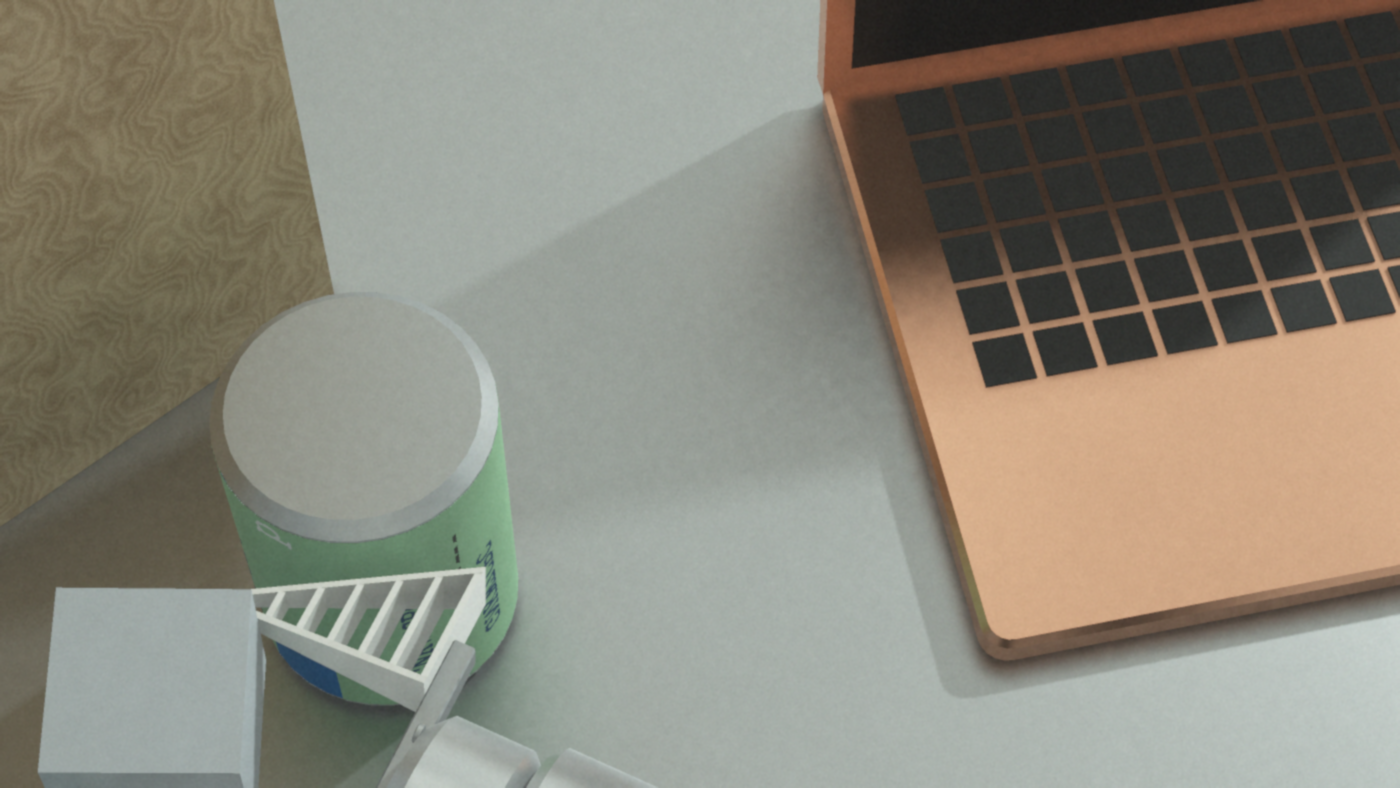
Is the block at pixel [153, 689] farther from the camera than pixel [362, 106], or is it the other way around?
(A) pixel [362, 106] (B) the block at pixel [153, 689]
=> A
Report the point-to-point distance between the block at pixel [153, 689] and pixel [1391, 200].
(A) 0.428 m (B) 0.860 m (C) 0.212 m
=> A
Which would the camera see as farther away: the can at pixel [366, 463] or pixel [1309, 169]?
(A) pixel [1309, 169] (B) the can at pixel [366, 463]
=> A
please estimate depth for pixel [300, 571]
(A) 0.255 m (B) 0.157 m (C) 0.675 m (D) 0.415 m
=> C
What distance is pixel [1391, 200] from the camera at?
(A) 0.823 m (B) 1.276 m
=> A
